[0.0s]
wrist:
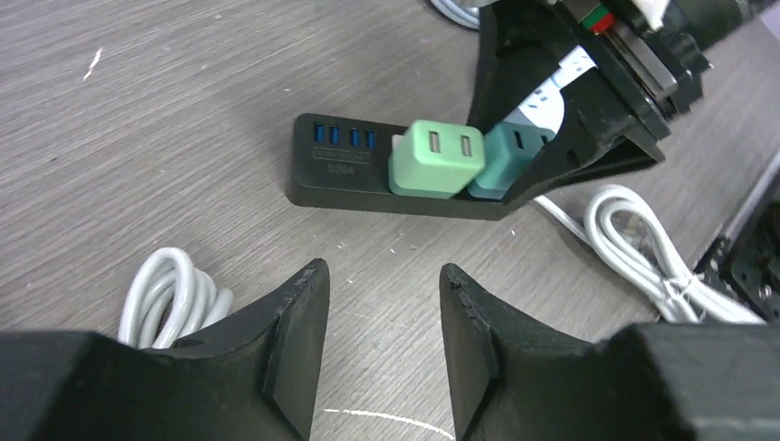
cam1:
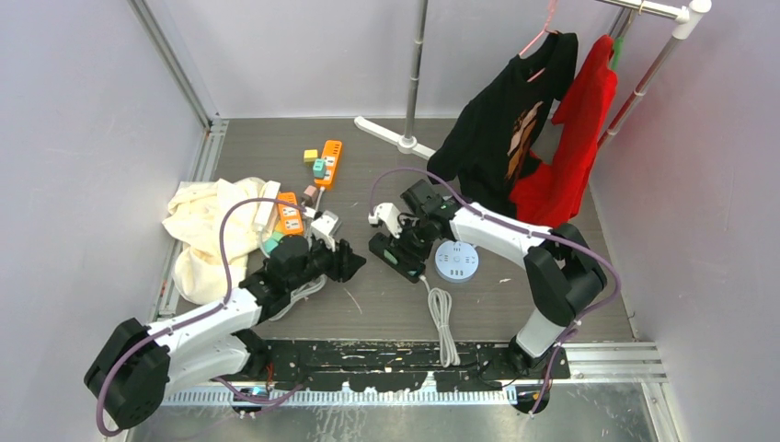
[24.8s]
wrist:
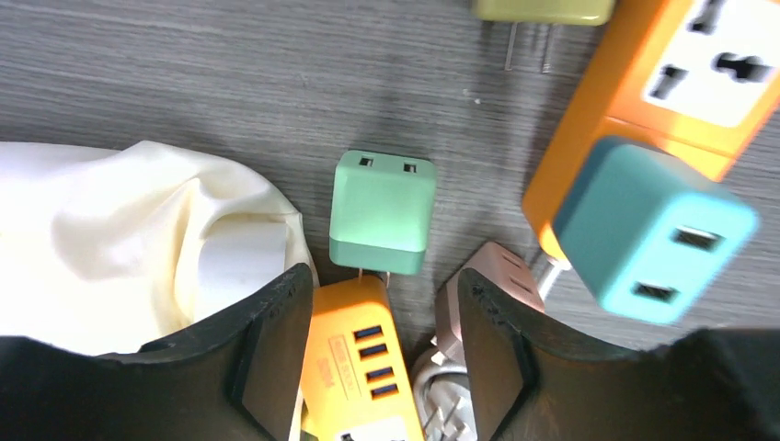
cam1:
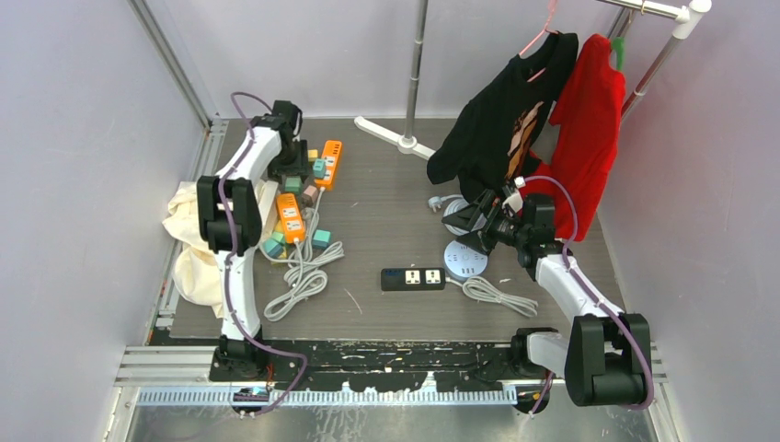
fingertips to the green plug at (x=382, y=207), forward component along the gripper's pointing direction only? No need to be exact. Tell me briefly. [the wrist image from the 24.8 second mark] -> Around 23 millimetres forward.
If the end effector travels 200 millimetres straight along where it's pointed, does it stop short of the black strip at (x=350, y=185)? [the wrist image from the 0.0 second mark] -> no
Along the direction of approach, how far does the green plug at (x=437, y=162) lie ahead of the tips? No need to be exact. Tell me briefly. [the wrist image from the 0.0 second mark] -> 69 millimetres ahead.
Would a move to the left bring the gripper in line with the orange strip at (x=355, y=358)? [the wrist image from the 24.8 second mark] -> yes
